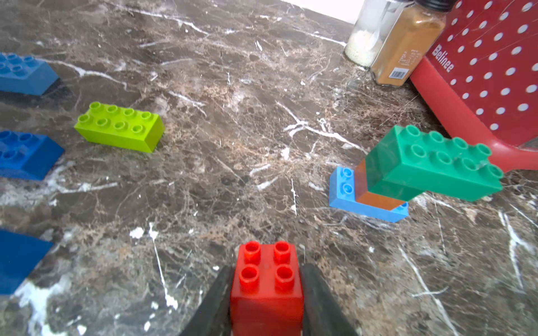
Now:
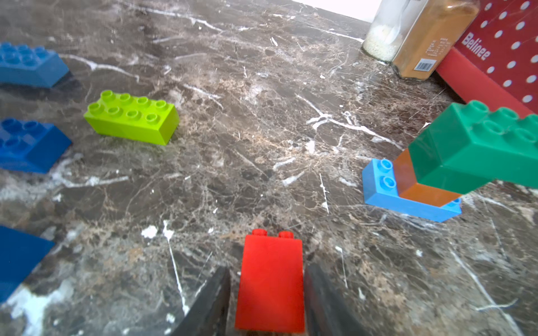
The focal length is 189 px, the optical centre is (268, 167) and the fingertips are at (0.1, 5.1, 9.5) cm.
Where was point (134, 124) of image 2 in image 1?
[122, 134]
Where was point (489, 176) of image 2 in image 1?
[421, 188]
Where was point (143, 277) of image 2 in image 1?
[131, 272]
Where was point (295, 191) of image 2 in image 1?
[268, 196]
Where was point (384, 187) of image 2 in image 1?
[343, 193]
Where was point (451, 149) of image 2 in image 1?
[389, 166]
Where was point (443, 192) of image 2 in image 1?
[390, 199]
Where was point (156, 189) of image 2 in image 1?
[143, 194]
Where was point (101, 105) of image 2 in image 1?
[90, 117]
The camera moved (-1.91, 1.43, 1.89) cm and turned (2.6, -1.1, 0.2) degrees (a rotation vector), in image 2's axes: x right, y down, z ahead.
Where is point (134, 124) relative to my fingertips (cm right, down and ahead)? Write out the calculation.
Match in image 1: (122, 134)
Lens distortion: small
With the camera's turn undone = (122, 134) rotated by (-2.6, 1.1, -0.2) degrees = (129, 144)
Disparity in y = 144 − 124 = 20 px
Pixels from centre = 144 − 167 = -23 px
Depth = (focal length × move down − pixels from centre × move ahead) ÷ disparity = (189 × 1.43 − (-23) × 1.89) ÷ 20 = (270.27 − (-43.47)) ÷ 20 = 313.74 ÷ 20 = 15.7 cm
Right of the camera ≈ -11.1 cm
Down from the camera ≈ -3.3 cm
From the fingertips = (right, down, depth) − fingertips = (-11.1, -3.3, 15.7) − (0.1, 5.1, 9.5) = (-11.2, -8.4, 6.2) cm
If I closed now, would that point be between the fingertips? no
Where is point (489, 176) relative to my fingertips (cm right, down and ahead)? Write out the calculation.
Match in image 1: (421, 188)
Lens distortion: small
With the camera's turn undone = (421, 188) rotated by (-2.6, 1.1, -0.2) degrees = (428, 197)
Disparity in x = 428 − 489 = -61 px
Pixels from centre = 428 − 268 = 160 px
Depth = (focal length × move right − pixels from centre × move ahead) ÷ disparity = (189 × (-1.91) − 160 × 1.89) ÷ (-61) = (-360.99 − 302.4) ÷ (-61) = -663.39 ÷ (-61) = 10.9 cm
Right of the camera ≈ 12.9 cm
Down from the camera ≈ 0.5 cm
From the fingertips = (right, down, depth) − fingertips = (12.9, 0.5, 10.9) − (0.1, 5.1, 9.5) = (12.8, -4.6, 1.4) cm
If I closed now, would that point be between the fingertips? no
